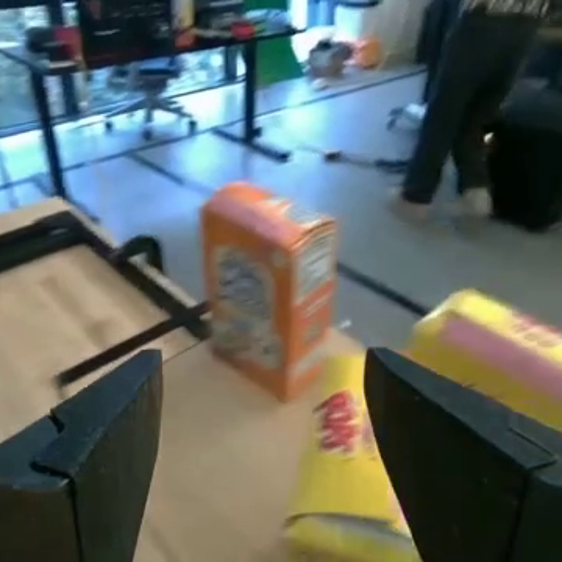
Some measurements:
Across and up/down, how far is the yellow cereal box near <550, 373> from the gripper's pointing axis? right 106 millimetres and down 38 millimetres
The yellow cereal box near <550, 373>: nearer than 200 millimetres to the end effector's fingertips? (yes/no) yes
